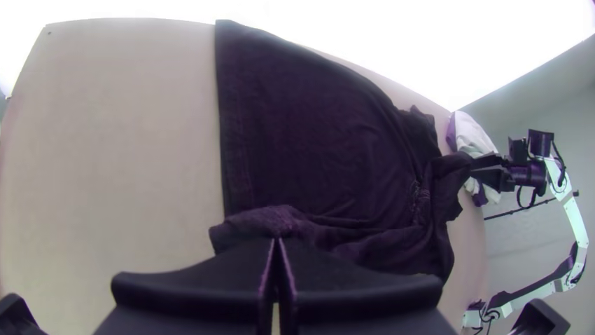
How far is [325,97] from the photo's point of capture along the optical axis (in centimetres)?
38.0

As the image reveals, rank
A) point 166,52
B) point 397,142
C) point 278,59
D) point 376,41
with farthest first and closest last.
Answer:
point 376,41 → point 397,142 → point 278,59 → point 166,52

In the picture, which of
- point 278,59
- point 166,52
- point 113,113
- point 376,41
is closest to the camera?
point 113,113

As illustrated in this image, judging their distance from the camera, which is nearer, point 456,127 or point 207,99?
point 207,99

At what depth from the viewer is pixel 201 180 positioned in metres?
0.241

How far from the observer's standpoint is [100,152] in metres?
0.188

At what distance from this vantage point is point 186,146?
24.3 centimetres

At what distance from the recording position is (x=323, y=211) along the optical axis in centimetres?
30.6

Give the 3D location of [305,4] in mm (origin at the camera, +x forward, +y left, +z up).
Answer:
(449, -26, 361)

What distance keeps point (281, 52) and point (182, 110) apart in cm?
20.0

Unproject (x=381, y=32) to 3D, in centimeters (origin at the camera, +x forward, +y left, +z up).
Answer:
(55.8, -23.5, 36.6)

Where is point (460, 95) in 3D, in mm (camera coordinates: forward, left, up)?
(937, -798, 350)

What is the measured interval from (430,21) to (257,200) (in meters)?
0.688

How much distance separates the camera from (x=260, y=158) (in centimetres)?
28.5

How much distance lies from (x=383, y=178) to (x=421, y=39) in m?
0.520

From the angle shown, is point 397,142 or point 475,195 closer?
point 397,142

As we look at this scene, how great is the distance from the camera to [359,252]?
0.984 ft

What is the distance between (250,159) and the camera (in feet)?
0.907

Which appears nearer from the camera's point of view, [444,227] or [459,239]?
[444,227]

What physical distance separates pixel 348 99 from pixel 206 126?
256mm

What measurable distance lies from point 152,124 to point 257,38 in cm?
22.6

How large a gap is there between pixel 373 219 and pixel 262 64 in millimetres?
282

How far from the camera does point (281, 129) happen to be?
1.033 feet
